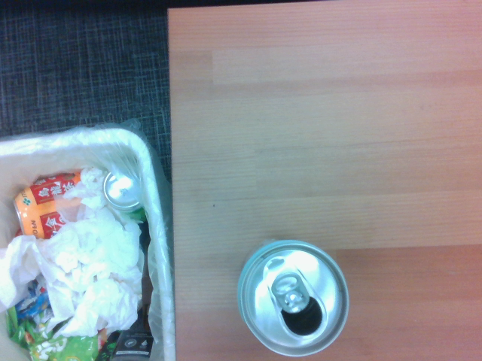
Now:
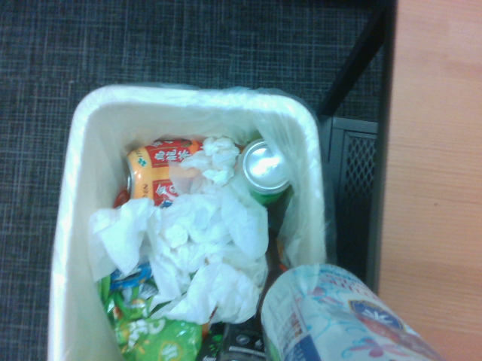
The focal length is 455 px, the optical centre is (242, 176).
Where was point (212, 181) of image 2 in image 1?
[89, 207]
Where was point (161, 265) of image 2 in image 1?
[57, 290]
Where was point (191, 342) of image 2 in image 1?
[89, 353]
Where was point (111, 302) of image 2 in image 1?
[21, 330]
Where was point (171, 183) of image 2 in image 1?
[59, 215]
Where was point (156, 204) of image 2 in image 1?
[45, 236]
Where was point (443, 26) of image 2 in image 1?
[206, 55]
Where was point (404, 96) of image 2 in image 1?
[180, 121]
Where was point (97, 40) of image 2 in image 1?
[12, 87]
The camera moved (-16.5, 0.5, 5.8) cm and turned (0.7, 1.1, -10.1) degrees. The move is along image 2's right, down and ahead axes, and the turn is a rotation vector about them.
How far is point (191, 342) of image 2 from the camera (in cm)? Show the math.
In image 1: (89, 353)
Lens distortion: small
Corrected for the turn = (89, 353) rotated by (-0.7, -1.1, 10.1) degrees = (49, 330)
Shift in x = 49 - 191 = -142 px
Pixels from centre = 49 - 242 = -193 px
Depth = (focal length * move right - pixels from centre * move ahead) / shift = (455 * (-16.5) - (-193) * 5.8) / (-142) = (-7507.5 - (-1119.4)) / (-142) = -6388.1 / (-142) = 45.0 cm
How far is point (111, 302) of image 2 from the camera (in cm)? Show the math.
In image 1: (21, 330)
Lens distortion: small
Corrected for the turn = (21, 330) rotated by (-0.7, -1.1, 10.1) degrees = (-15, 295)
Shift in x = -15 - 111 = -126 px
Pixels from centre = -15 - 242 = -257 px
Depth = (focal length * move right - pixels from centre * move ahead) / shift = (455 * (-16.5) - (-257) * 5.8) / (-126) = (-7507.5 - (-1490.6)) / (-126) = -6016.9 / (-126) = 47.8 cm
